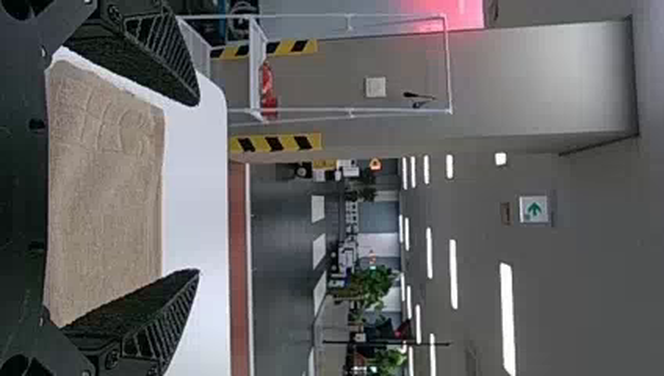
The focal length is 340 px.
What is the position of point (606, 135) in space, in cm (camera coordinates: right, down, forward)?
(168.7, -31.4, 206.1)

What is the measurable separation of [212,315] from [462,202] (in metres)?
5.578

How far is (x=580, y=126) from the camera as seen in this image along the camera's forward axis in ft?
6.584

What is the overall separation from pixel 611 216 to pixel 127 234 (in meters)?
2.804

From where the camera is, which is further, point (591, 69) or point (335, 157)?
point (335, 157)

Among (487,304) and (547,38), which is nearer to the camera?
(547,38)

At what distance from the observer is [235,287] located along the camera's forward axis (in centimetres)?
278.1

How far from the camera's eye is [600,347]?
7.868ft

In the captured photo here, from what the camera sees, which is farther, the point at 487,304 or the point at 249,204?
the point at 487,304

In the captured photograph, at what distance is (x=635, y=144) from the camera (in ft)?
6.616

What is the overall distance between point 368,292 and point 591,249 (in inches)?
254.84

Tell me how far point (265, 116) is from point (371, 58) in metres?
0.778

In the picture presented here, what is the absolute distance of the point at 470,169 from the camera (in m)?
5.144

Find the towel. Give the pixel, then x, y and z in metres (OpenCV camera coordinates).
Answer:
(105, 196), at (-0.241, 0.011, 0.358)

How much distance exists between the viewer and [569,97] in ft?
6.633

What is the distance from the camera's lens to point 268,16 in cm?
196.3

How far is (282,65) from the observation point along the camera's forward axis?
2233 millimetres

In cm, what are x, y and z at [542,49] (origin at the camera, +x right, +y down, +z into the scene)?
(128.9, -84.1, 205.7)
